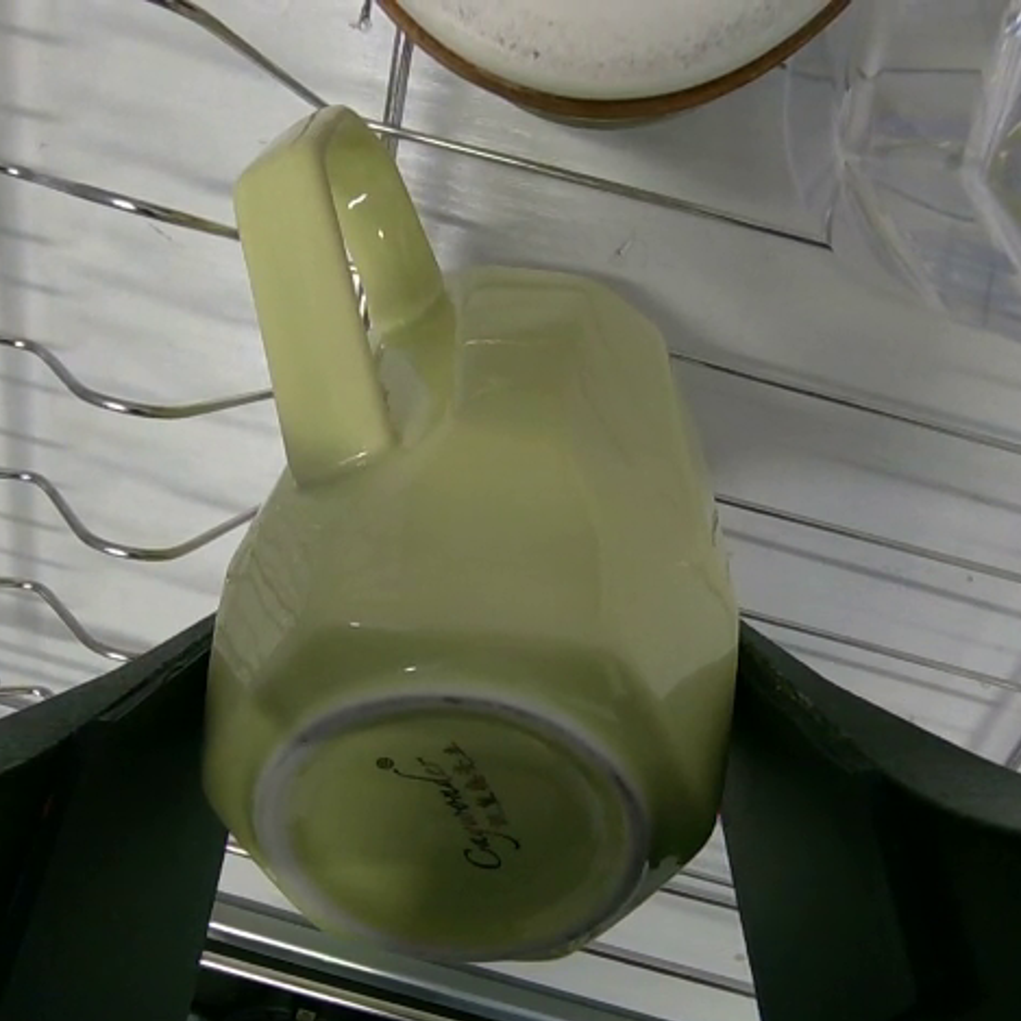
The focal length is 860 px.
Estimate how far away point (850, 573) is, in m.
0.24
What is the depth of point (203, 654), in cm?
11.9
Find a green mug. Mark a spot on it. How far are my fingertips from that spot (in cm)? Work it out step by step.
Where the fingertips would meet: at (483, 629), depth ≈ 14.9 cm
Green mug: at (480, 632), depth ≈ 8.9 cm
Ahead = object depth - fingertip depth = 8.9 - 14.9 = -6.0 cm
Right of the fingertips ≈ 0.2 cm
Down from the fingertips ≈ -0.7 cm
Distance = √(ahead² + right² + down²) = √((-6.0)² + 0.2² + (-0.7)²) = 6.0 cm
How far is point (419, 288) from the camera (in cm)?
16.2
